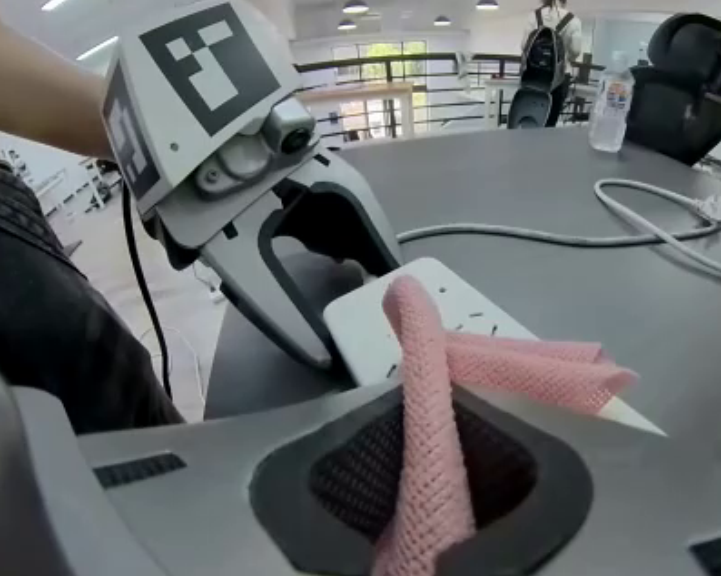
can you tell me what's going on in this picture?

a close-up from a gripper shows a piece of fabric in its jaws over a grey table, with a second gripper next to it and a big bright room behind.

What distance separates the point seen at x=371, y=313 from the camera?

6.3 inches.

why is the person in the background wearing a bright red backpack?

the backpack is actually dark, not red

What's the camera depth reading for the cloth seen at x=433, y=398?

It's roughly 3.4 inches from the lens.

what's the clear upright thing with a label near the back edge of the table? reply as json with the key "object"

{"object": "plastic bottle"}

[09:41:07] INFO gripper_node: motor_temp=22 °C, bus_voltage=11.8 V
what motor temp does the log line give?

22 °C

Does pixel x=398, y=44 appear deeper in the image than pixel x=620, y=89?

Yes

